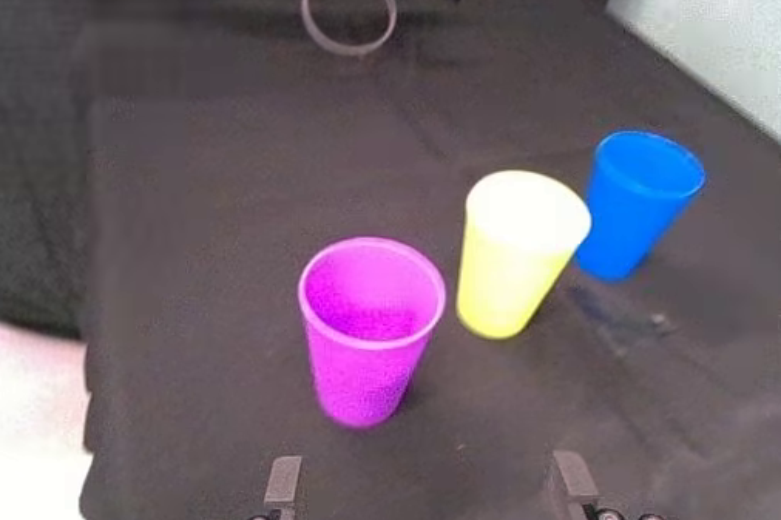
Q1. So how long's the blue cup at pixel (x=655, y=168)?
A1. I'd put the blue cup at pixel (x=655, y=168) at 9.5 centimeters.

Q2. the yellow-green cup at pixel (x=528, y=222) how wide
A2. I'd say 5.6 centimeters.

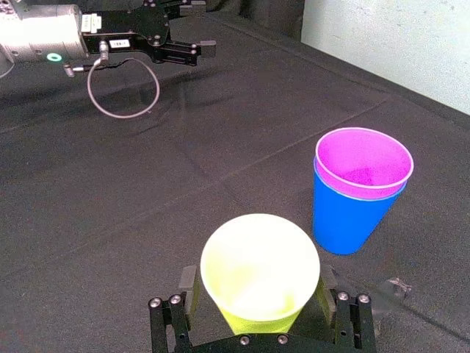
Q3. the purple cup at pixel (x=363, y=162) how wide
A3. I'd say 6.2 centimeters.

